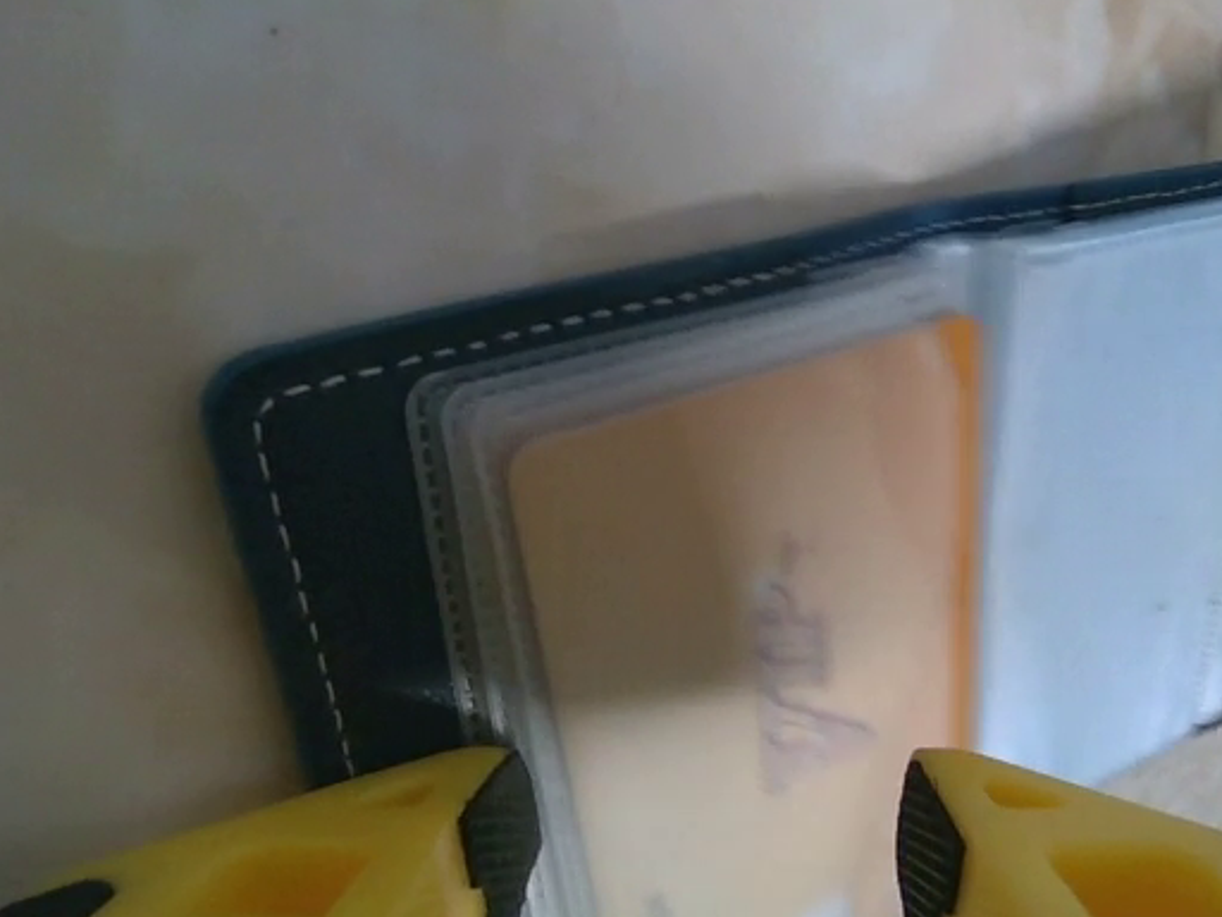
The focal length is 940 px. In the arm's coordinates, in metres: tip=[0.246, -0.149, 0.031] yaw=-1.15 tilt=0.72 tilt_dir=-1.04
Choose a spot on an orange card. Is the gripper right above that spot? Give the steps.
Orange card: pixel (743, 581)
Going straight down, the gripper lands at: (671, 760)
Gap right in the picture ≈ 0.009 m
Gap up in the picture ≈ 0.019 m
Picture right, in the arm's axes = (cos(yaw), sin(yaw)) = (cos(-1.15), sin(-1.15)) = (0.408, -0.913)
Picture up, in the arm's axes = (-sin(yaw), cos(yaw)) = (0.913, 0.408)
Move = gap right * picture right + gap up * picture up = 0.009 * (0.408, -0.913) + 0.019 * (0.913, 0.408) = (0.021, 0.000) m
New position = tip + move = (0.246, -0.149) + (0.021, 0.000) = (0.267, -0.149) m
Length of the move = sqrt(0.021^2 + 0.000^2) = 0.021 m
Lined up (within 0.02 m)? 0.021 >= 0.02, so no
